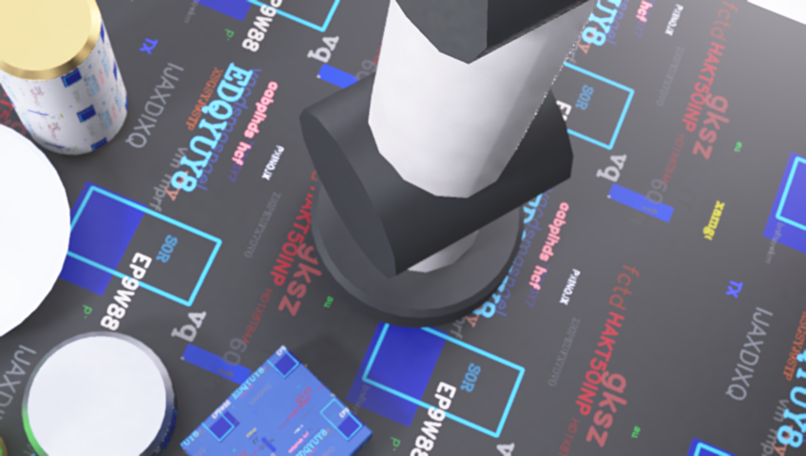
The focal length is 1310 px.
What's the distance between the box seen at x=280, y=417 and the can seen at x=100, y=399 (cm)?
=> Approximately 10.3 centimetres.
What's the distance between the point at x=515, y=58 and the point at x=299, y=420 (cm)?
=> Approximately 34.2 centimetres.
What's the distance between the point at x=464, y=251 and the point at x=202, y=284 (cm)?
=> Approximately 16.3 centimetres.
What's the distance between the point at x=658, y=124 and the point at x=80, y=126 (cm)?
=> Approximately 36.8 centimetres.
What is the depth value of the can seen at x=100, y=399 (cm)?
=> Approximately 74.2 centimetres.
